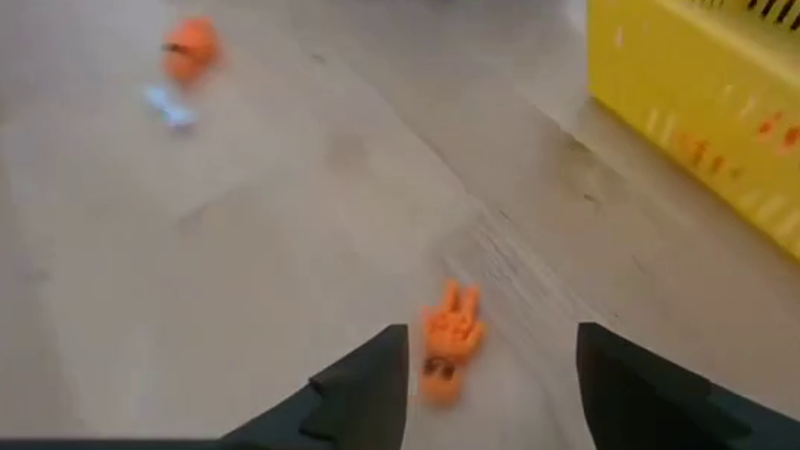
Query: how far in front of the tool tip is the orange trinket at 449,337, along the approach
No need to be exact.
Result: ~1 in
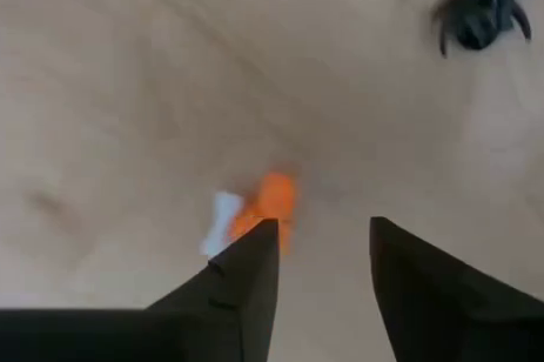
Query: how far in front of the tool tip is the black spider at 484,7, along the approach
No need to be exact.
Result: ~1 in
